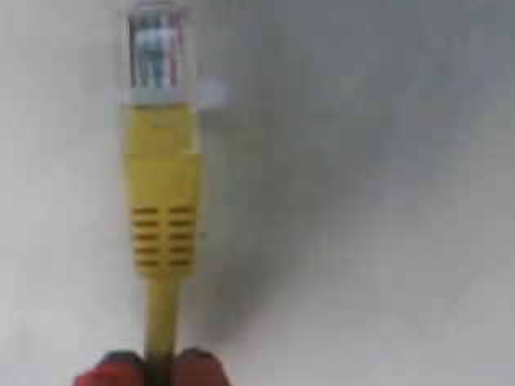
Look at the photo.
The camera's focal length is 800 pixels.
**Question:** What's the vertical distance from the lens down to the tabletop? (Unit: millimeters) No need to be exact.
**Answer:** 135 mm

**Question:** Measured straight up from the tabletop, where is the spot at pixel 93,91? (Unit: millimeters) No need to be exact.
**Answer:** 0 mm

